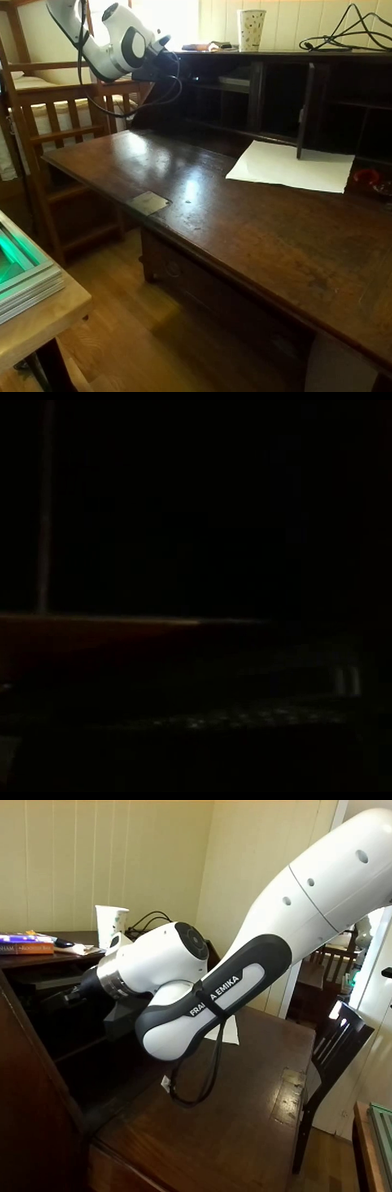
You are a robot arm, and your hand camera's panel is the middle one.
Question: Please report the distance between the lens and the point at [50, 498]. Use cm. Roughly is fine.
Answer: It's 21 centimetres away.

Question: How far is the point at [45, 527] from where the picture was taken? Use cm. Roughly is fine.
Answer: It's about 21 centimetres away.

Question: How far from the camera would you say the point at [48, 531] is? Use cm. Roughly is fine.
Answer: It's 21 centimetres away.

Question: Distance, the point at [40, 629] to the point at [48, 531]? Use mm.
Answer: Approximately 31 millimetres.

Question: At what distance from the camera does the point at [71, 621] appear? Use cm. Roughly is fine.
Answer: Its depth is about 21 centimetres.

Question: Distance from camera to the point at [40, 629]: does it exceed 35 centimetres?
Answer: nope

